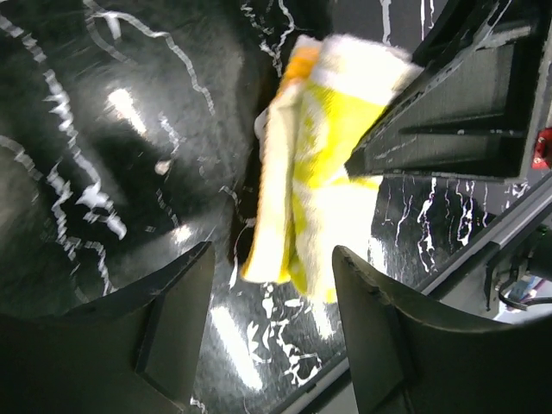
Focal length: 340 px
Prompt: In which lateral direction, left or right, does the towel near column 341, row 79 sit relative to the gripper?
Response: Right

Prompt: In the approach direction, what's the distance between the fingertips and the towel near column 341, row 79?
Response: 0.049 m

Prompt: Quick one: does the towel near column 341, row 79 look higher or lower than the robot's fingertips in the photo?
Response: Higher

